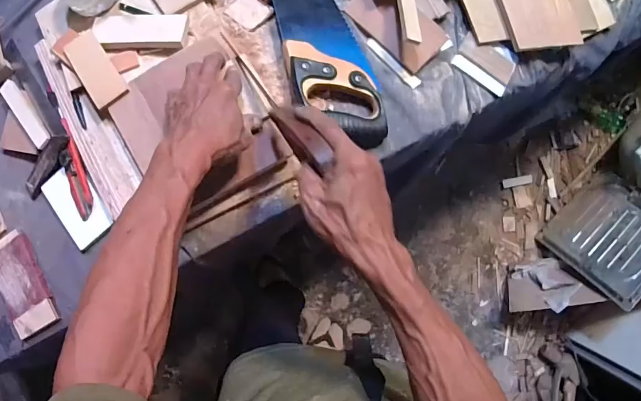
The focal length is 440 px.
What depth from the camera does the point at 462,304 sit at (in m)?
1.325

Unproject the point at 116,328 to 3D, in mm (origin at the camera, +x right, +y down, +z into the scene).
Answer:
(-133, 84, 255)

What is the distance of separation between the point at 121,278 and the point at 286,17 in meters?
0.418

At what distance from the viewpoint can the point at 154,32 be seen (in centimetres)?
50.4

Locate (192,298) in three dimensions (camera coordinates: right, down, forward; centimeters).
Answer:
(-40.0, 30.8, 130.7)

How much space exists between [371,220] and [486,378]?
0.170 meters

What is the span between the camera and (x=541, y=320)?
1.309m

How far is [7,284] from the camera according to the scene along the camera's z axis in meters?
0.477

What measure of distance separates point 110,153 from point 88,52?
0.465ft

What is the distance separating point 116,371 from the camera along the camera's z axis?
24.6 centimetres

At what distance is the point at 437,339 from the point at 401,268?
67 millimetres

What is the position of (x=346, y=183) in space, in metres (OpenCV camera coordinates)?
(0.021, -0.013, 0.350)

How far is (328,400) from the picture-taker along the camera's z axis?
0.420 meters

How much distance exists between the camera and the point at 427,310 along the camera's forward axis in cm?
34.3

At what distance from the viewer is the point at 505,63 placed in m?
0.581

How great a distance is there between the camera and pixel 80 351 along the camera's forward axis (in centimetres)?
23.4
